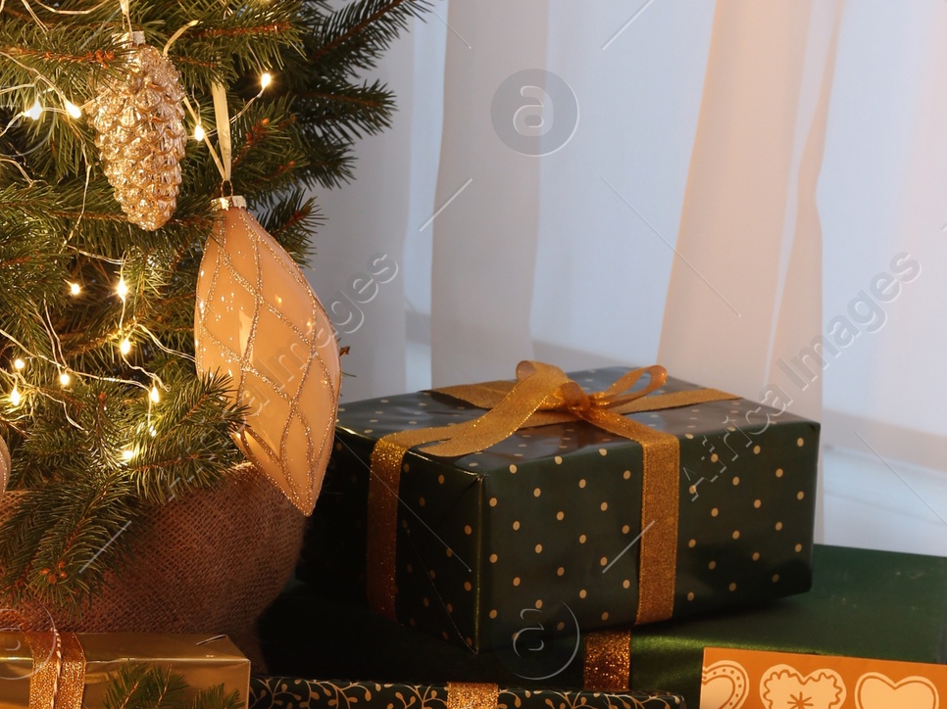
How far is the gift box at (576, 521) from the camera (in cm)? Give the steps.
Edge pixels: (303, 550), (813, 495)
Physical span ≈ 36.1 cm
Span in pixels = √((813 − 303)² + (550 − 495)²) = 513 px
Focal length ≈ 2020 px
Depth = focal length × physical span ÷ span in pixels = 2020 × 36.1 ÷ 513 = 142.1 cm
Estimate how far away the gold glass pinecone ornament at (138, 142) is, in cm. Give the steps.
Edge pixels: (132, 33), (151, 229)
Physical span ≈ 10.4 cm
Span in pixels = √((151 − 132)² + (229 − 33)²) = 197 px
Depth = focal length × physical span ÷ span in pixels = 2020 × 10.4 ÷ 197 = 106.6 cm
